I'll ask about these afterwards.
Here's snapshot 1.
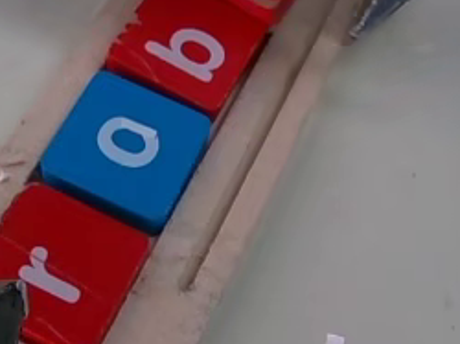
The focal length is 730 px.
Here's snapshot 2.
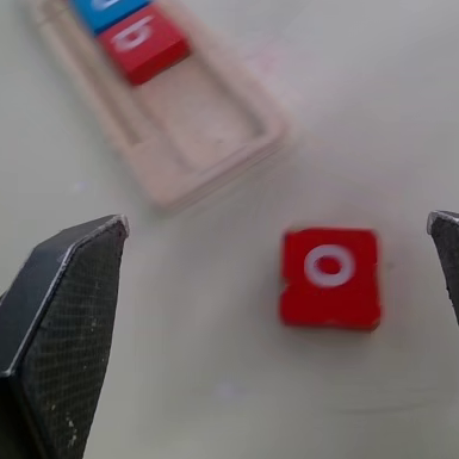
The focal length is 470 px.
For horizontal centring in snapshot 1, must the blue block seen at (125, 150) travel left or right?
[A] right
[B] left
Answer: [A]
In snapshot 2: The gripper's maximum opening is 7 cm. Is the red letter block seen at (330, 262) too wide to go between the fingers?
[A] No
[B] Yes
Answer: [A]
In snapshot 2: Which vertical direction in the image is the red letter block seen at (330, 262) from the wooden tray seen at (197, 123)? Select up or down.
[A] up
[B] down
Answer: [B]
